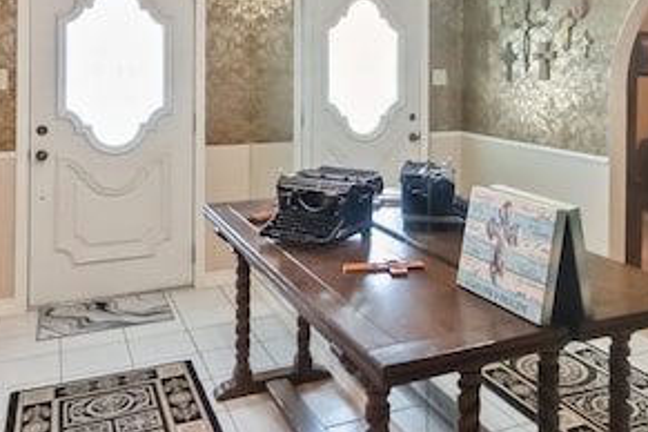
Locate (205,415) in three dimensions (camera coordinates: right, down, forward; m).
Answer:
(-0.46, 0.78, 3.04)

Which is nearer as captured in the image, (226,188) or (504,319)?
(504,319)

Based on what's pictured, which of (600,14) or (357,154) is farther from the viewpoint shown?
(357,154)

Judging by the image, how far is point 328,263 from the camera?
219 cm

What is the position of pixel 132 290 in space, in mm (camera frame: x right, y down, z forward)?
(-1142, 440, 4624)

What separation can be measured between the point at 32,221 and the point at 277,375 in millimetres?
1889

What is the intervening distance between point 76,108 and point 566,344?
137 inches

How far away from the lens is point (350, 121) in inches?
140

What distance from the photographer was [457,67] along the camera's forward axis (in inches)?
102

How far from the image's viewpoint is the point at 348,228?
2446 millimetres

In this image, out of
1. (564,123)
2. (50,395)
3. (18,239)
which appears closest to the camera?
(564,123)

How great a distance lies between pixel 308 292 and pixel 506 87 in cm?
95

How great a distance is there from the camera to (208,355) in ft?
12.0

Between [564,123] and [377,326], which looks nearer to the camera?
[377,326]

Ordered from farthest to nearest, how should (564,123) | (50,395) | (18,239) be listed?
1. (18,239)
2. (50,395)
3. (564,123)

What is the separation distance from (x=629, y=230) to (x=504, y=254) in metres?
0.33

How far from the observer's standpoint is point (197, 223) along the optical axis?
4.68m

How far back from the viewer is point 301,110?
409cm

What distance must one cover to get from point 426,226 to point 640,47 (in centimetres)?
94

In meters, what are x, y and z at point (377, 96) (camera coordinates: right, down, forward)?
(0.25, -0.55, 3.33)

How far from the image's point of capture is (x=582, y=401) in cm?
196

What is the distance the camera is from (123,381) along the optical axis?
3379 mm

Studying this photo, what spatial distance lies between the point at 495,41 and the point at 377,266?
856 millimetres
